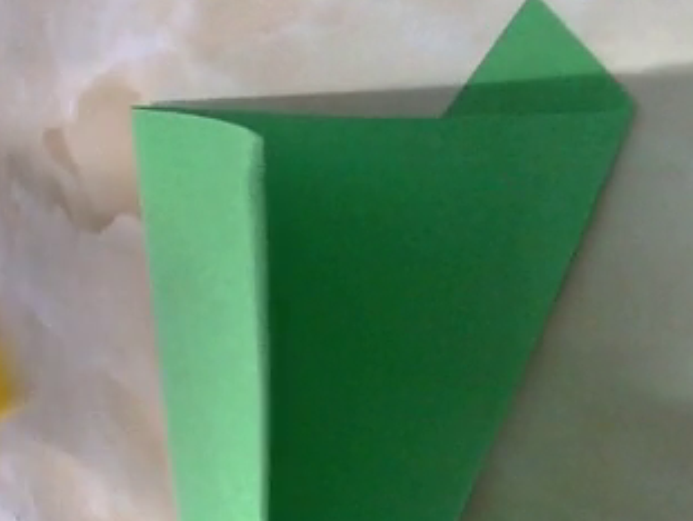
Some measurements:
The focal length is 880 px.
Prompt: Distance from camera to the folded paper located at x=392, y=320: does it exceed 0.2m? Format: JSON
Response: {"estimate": false}

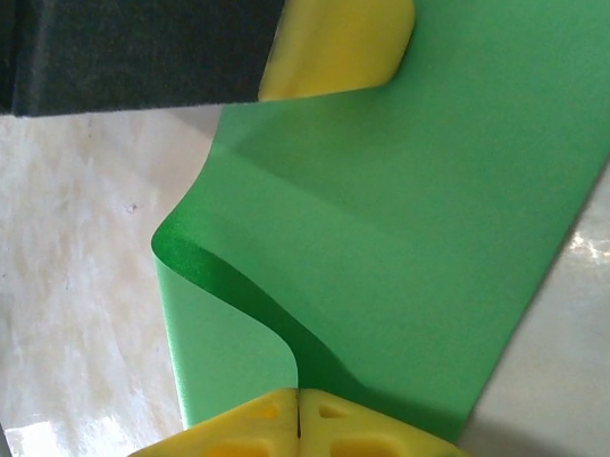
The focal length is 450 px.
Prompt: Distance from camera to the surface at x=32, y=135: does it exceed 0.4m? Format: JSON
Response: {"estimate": false}

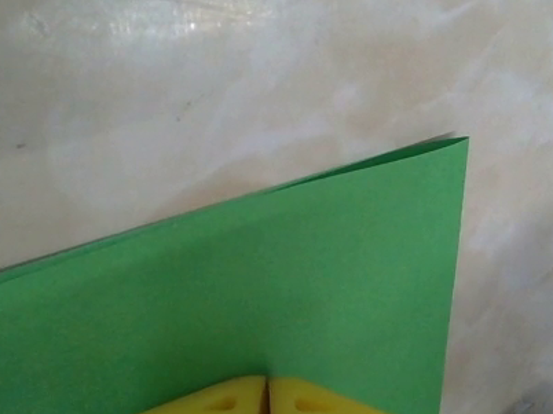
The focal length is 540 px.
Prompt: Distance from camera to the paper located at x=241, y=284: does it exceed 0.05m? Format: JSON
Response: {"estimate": true}

